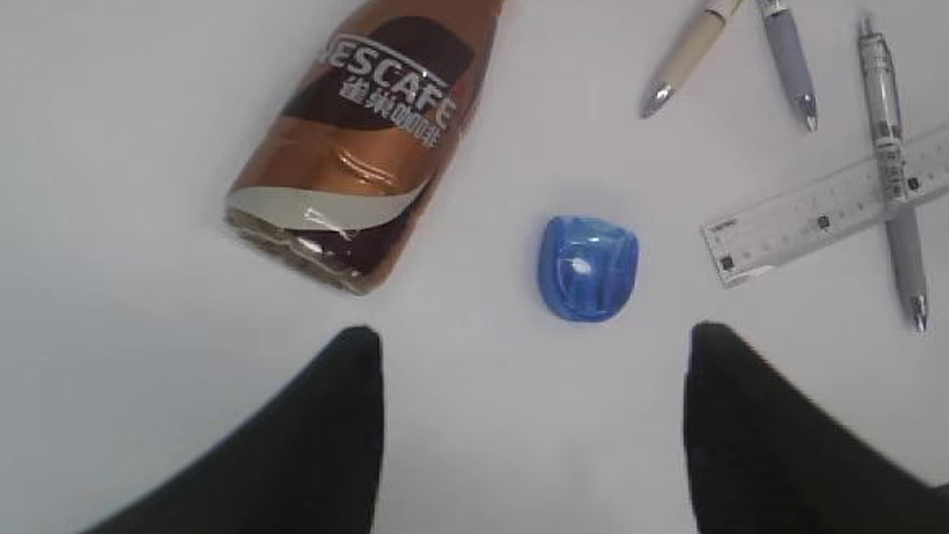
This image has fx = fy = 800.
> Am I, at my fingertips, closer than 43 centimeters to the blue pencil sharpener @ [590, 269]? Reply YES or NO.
YES
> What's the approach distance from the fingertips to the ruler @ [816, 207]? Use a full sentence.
Looking down the gripper's axis, the fingertips are behind the ruler @ [816, 207] by 23 centimeters.
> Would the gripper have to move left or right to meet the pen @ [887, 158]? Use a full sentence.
In this image, the pen @ [887, 158] sits on the gripper's right.
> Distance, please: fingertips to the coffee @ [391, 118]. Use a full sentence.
Right now, the coffee @ [391, 118] is 15 centimeters from the gripper tips.
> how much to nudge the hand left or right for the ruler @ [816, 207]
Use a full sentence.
Compared with the fingertips, the ruler @ [816, 207] sits off to the side by 13 centimeters to the right.
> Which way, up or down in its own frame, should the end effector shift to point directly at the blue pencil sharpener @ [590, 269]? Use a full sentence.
To aim directly at the blue pencil sharpener @ [590, 269], the end effector must shift, in its own frame, down.
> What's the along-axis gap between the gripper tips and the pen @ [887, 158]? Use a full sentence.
Along the gripper's pointing direction, the pen @ [887, 158] lies ahead of the fingertips by 25 centimeters.
